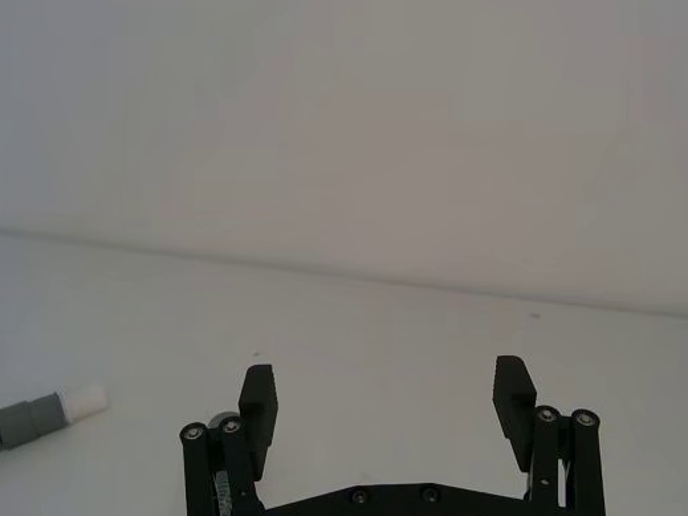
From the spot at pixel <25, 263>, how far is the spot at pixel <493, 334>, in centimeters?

50.8cm

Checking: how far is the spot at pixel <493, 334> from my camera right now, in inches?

Depth: 18.7in.

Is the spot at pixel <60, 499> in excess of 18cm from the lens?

Yes

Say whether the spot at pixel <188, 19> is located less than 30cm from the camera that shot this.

No

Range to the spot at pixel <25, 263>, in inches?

23.2in.

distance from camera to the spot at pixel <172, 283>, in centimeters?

That's 54.9cm.

